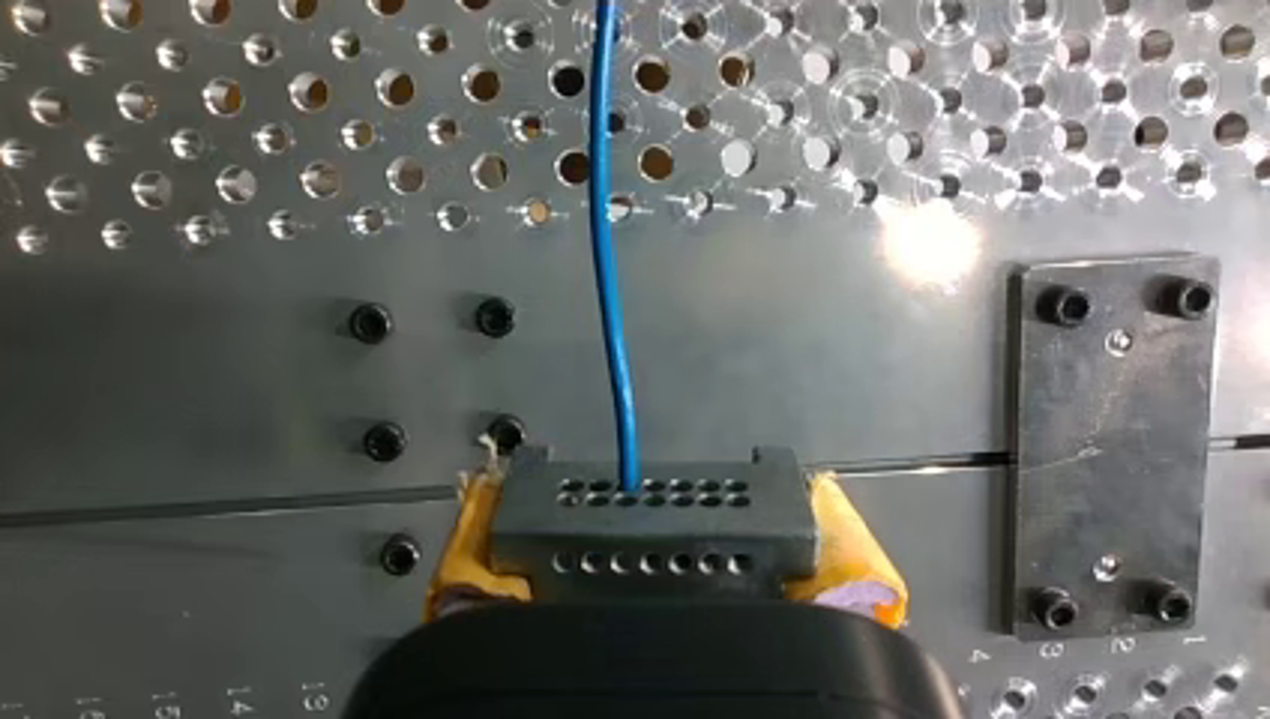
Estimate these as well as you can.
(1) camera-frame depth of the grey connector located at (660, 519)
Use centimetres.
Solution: 11.3 centimetres
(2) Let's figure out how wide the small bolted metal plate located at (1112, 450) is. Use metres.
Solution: 0.050 metres
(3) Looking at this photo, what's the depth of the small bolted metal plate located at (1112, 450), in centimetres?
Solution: 23.1 centimetres
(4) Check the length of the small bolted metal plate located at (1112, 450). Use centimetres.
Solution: 9.9 centimetres
